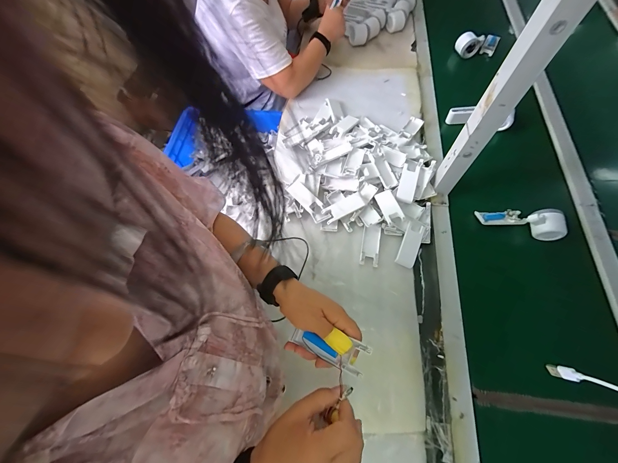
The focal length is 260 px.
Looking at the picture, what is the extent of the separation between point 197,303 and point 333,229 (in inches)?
16.03

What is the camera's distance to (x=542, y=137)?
2.323 ft

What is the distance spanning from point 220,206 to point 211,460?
0.299 meters

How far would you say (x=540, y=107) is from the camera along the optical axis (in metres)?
0.746

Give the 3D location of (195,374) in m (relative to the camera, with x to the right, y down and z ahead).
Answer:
(-0.103, 0.130, 0.241)

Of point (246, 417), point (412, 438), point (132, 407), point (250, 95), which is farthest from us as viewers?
point (250, 95)

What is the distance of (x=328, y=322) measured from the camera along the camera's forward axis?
324 millimetres

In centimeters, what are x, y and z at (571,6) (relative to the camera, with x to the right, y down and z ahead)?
(30.7, -26.3, 30.9)

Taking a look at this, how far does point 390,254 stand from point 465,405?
0.298 m

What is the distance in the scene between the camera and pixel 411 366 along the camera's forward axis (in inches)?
19.42

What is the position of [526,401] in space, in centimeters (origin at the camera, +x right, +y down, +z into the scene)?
(38.3, 30.0, 46.6)

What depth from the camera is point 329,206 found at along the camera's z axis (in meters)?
0.622

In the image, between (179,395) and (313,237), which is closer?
(179,395)

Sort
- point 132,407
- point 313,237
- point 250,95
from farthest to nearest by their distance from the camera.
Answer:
point 250,95 > point 313,237 > point 132,407

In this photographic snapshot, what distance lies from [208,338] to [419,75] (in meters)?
0.952

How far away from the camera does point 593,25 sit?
92.9cm

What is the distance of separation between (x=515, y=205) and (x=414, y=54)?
0.617 meters

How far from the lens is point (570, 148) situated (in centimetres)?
70.7

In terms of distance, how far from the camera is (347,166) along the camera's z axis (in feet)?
2.069

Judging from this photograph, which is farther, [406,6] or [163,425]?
[406,6]

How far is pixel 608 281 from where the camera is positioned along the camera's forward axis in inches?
22.36

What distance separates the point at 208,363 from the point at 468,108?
835 mm

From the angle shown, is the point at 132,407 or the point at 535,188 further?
the point at 535,188
